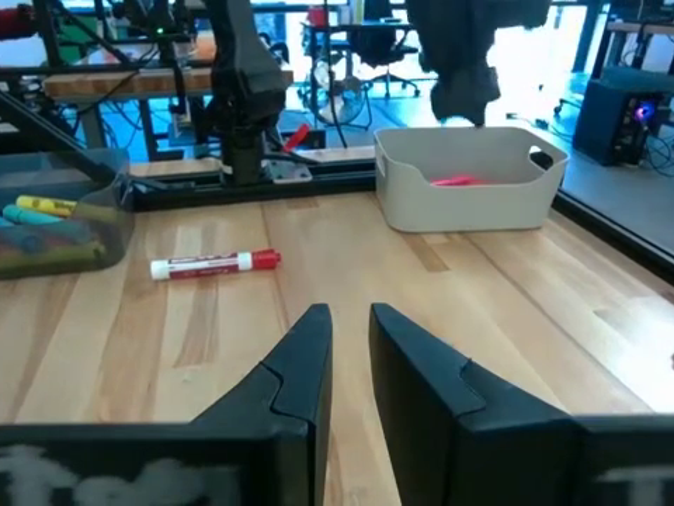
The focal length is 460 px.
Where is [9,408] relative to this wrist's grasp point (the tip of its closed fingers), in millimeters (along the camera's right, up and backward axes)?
(-222, -85, -181)

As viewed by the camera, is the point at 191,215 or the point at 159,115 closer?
the point at 191,215

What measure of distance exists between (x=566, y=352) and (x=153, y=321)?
324 mm

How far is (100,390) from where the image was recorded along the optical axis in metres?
0.31

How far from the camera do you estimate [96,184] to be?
51.2 cm

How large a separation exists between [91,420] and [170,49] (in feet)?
4.83

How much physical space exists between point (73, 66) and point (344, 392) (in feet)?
5.12

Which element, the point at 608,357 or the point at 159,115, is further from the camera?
the point at 159,115

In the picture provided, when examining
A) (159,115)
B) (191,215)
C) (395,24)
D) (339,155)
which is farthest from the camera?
(395,24)

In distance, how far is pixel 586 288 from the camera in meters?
0.42

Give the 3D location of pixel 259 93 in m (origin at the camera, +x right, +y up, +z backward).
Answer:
(-0.089, 0.180, -0.511)

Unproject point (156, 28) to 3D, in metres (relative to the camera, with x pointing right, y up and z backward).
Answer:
(-0.606, 0.752, -1.491)

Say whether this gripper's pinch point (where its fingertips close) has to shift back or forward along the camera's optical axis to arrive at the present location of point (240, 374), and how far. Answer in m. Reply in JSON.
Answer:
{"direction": "forward", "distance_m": 0.214}

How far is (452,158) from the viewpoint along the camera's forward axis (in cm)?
60.8

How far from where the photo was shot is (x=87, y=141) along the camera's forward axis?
4.783ft

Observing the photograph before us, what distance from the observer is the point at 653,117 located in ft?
9.97

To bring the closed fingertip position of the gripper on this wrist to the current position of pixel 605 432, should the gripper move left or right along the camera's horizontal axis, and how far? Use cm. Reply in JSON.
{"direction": "right", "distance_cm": 1.6}

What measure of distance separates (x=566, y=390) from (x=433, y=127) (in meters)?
0.37

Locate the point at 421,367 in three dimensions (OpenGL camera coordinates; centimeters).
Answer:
(1.4, -1.8, -7.5)

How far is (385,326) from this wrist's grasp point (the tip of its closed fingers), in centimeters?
1.8

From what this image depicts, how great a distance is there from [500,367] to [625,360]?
94 millimetres

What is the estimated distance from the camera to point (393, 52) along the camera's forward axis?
3.82m

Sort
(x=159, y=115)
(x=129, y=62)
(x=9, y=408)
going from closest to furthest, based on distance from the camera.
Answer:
(x=9, y=408)
(x=129, y=62)
(x=159, y=115)

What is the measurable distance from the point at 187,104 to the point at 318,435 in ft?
5.05

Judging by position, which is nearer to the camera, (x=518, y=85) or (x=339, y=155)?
(x=339, y=155)

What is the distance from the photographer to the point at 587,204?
21.43 inches

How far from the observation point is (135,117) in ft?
7.93
